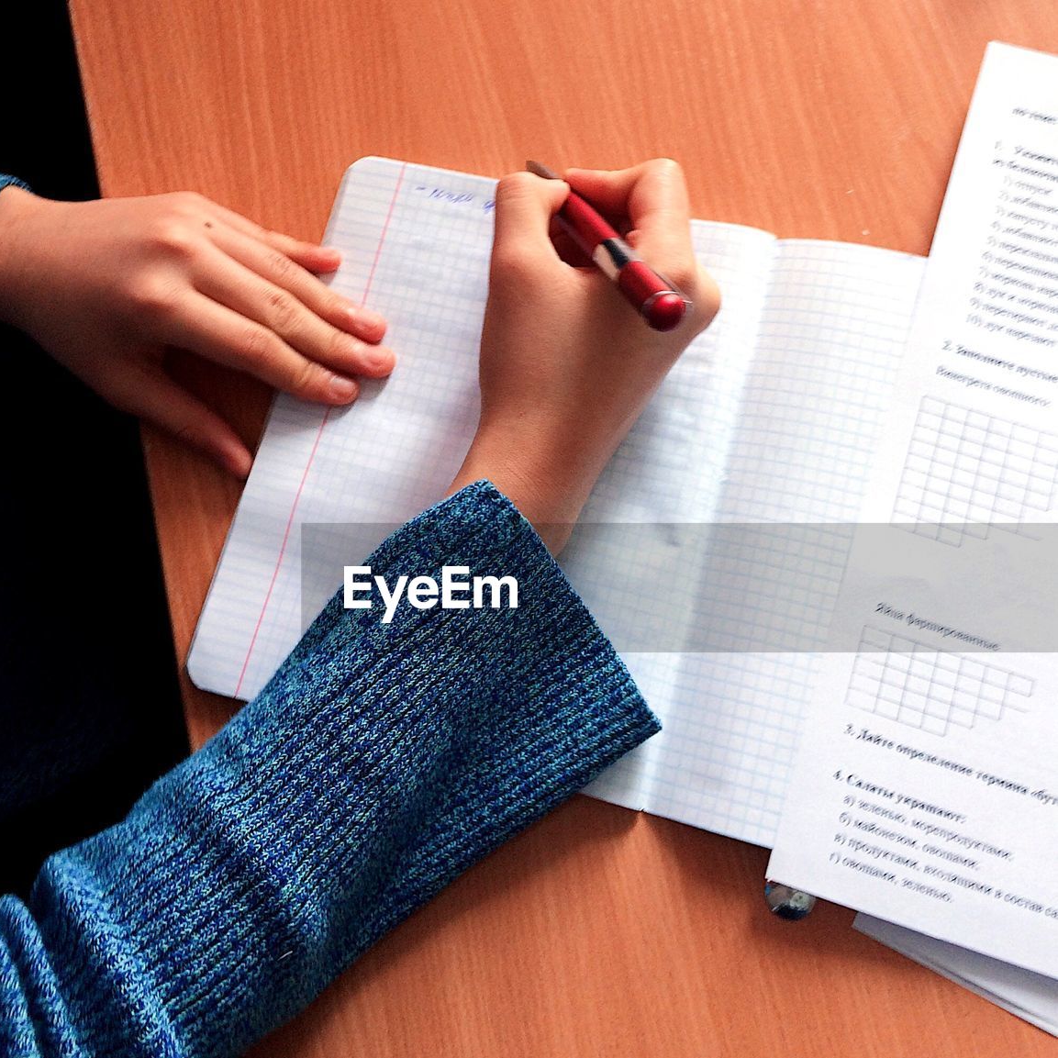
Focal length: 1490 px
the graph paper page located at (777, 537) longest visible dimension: 212mm
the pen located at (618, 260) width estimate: 13mm
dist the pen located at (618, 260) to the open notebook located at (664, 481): 80mm
